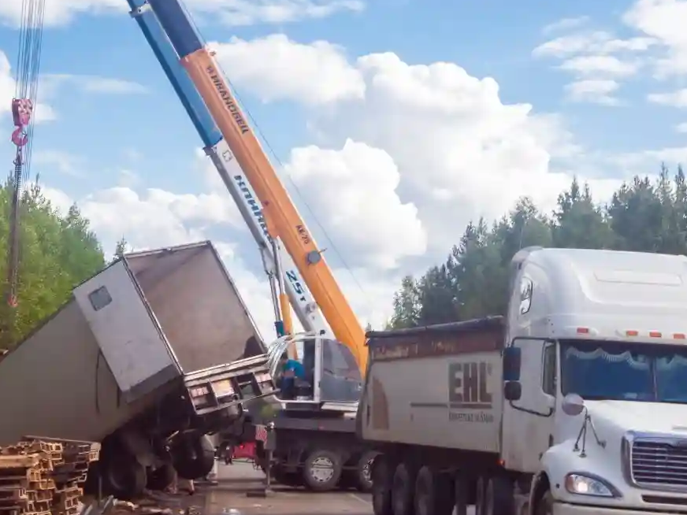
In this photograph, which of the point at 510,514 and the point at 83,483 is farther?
the point at 83,483

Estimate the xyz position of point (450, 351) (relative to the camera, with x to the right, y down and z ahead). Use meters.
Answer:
(1.65, 1.47, 20.02)

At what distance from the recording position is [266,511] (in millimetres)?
25394

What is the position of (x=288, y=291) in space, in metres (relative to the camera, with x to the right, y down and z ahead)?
(-1.19, 0.74, 27.50)

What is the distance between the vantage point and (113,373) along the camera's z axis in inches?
920

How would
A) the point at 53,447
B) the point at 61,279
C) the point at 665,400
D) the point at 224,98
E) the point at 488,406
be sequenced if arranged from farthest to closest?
the point at 61,279, the point at 224,98, the point at 53,447, the point at 488,406, the point at 665,400

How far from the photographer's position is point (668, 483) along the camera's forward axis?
13149 mm

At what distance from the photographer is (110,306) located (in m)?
23.3

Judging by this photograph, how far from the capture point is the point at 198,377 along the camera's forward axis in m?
23.7

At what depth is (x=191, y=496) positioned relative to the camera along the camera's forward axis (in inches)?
1166

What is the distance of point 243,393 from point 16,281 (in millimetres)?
29015

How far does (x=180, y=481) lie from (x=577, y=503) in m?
20.2

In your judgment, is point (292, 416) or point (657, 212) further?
point (657, 212)

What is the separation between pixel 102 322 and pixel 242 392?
11.4 ft

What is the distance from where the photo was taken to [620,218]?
78.9 meters

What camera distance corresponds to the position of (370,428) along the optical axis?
2467 cm

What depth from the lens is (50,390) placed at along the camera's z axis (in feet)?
78.3

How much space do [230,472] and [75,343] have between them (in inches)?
971

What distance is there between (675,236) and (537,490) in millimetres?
58894

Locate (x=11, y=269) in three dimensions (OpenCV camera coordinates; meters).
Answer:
(-11.51, 0.42, 43.59)

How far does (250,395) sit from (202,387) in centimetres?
217

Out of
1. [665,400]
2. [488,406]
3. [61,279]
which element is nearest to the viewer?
[665,400]

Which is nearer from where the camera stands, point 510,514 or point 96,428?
point 510,514
